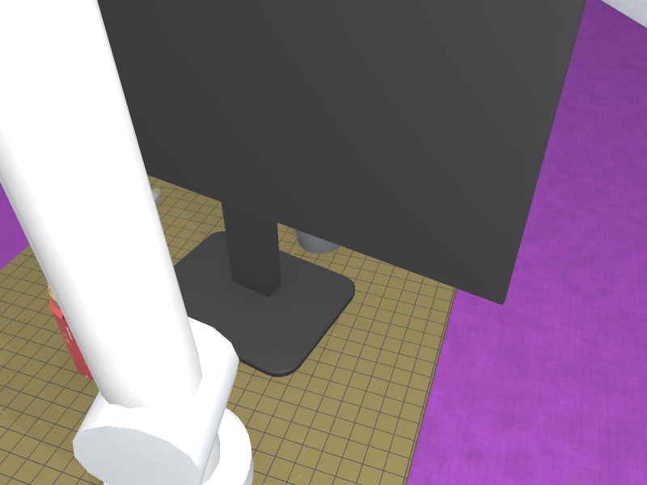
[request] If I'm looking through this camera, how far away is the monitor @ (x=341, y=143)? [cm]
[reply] about 50.1 cm
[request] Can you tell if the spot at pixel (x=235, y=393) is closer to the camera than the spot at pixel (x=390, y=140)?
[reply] no
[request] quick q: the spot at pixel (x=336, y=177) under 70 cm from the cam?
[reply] yes
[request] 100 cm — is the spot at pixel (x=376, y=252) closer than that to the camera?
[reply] yes
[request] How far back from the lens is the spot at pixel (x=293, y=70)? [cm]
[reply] about 48.5 cm
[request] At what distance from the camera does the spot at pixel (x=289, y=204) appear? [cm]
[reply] about 57.8 cm
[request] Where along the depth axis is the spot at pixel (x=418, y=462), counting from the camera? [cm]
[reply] about 143.7 cm
